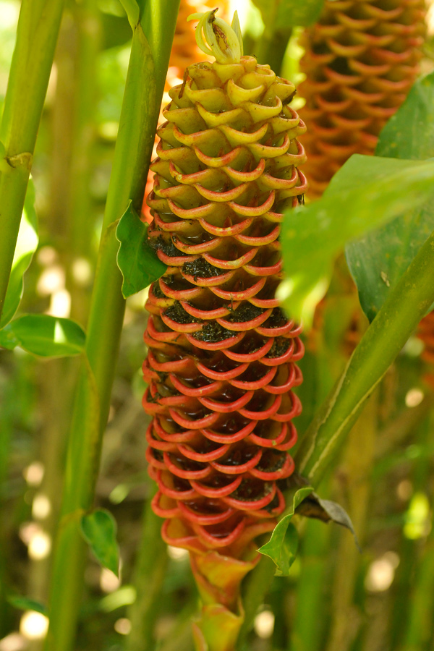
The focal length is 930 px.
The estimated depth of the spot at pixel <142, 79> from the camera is 16.9 inches.
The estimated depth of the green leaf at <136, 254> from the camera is 16.7 inches.
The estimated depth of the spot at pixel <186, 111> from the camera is 16.1 inches.
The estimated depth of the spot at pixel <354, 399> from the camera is 17.6 inches.
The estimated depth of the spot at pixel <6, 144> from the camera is 17.3 inches.
